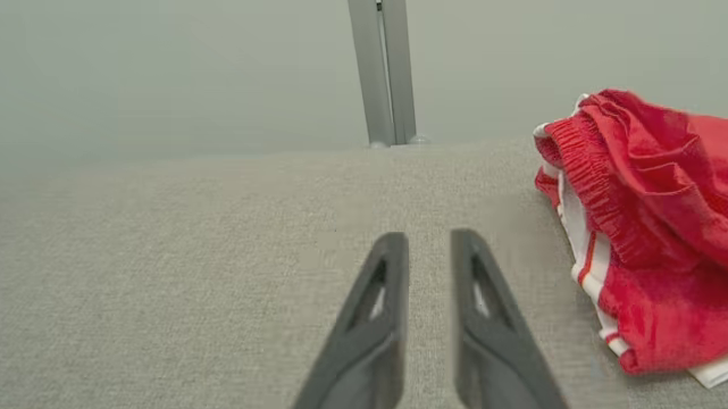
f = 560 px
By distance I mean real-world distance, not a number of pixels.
the spot at 332,241 / the spot at 594,401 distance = 17 cm
deeper object, the spot at 504,202 vs the spot at 125,189 = the spot at 125,189
camera proximity the spot at 594,401 vs the spot at 619,16 = the spot at 594,401
the spot at 504,202 to the spot at 713,389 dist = 16 cm
camera depth of the spot at 713,389 = 21 cm
the spot at 619,16 ↔ the spot at 125,189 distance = 56 cm
lens-to-spot at 325,283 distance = 29 cm
estimated depth of the spot at 332,241 = 33 cm
